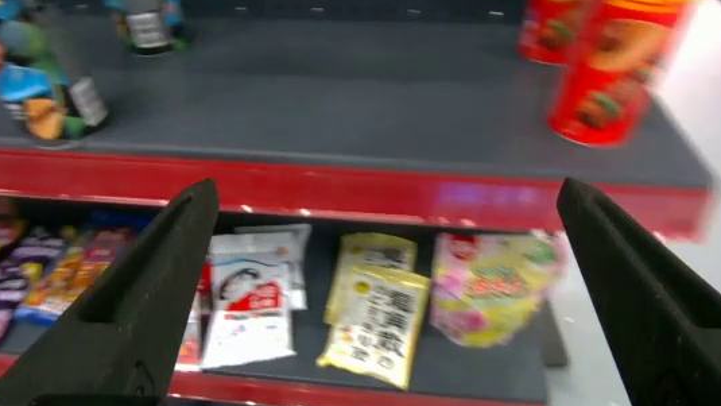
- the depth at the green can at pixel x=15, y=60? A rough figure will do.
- The green can at pixel x=15, y=60 has a depth from the camera of 12 inches.
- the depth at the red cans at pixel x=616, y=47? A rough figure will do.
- The red cans at pixel x=616, y=47 has a depth from the camera of 12 inches.
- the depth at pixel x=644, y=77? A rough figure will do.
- Pixel x=644, y=77 has a depth from the camera of 13 inches.
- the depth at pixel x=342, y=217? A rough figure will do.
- Pixel x=342, y=217 has a depth from the camera of 14 inches.
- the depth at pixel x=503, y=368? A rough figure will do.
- Pixel x=503, y=368 has a depth from the camera of 27 inches.
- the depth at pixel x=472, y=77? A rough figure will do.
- Pixel x=472, y=77 has a depth from the camera of 18 inches.
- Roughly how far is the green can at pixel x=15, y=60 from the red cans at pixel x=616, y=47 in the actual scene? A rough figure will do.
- The red cans at pixel x=616, y=47 lies at a distance from the green can at pixel x=15, y=60 of about 17 inches.
